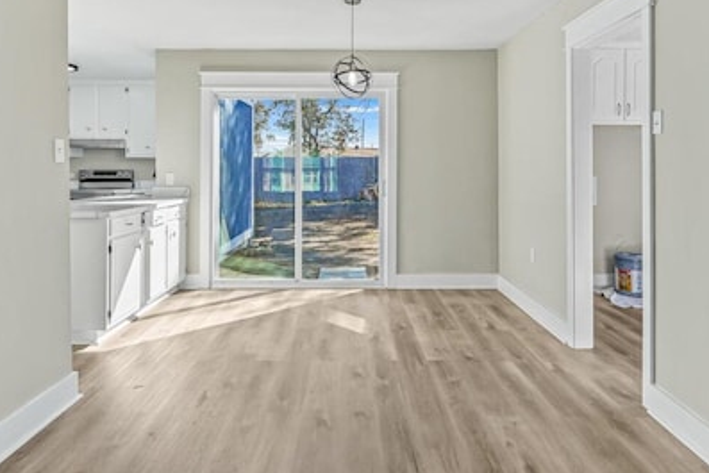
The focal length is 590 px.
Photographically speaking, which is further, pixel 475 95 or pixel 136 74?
pixel 136 74

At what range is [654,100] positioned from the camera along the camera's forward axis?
2.93 metres

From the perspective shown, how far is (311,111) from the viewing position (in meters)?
6.00

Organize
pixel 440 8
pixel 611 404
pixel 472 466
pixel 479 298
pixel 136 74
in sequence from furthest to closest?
1. pixel 136 74
2. pixel 479 298
3. pixel 440 8
4. pixel 611 404
5. pixel 472 466

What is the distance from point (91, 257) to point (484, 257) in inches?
146

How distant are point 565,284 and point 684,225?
5.15 feet

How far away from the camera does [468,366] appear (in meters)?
3.73

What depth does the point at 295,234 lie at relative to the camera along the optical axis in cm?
614

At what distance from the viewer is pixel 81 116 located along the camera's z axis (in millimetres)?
7485

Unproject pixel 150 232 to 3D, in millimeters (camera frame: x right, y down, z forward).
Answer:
(-1681, -39, 4926)

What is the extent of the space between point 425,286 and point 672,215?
136 inches

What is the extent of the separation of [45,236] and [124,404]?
96 cm

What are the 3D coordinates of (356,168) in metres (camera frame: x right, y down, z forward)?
(0.02, -0.71, 6.09)

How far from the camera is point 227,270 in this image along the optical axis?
615cm

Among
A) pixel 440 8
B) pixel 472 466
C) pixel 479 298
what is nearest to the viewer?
pixel 472 466

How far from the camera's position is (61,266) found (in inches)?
121

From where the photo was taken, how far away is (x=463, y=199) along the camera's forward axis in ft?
19.9

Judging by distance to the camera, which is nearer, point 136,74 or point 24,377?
point 24,377

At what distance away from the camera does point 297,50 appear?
5.82m

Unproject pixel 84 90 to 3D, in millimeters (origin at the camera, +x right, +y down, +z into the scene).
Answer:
(-3460, -1887, 7506)

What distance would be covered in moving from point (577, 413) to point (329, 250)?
11.5ft

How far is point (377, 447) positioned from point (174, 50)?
15.1ft

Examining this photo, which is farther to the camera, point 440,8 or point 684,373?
point 440,8
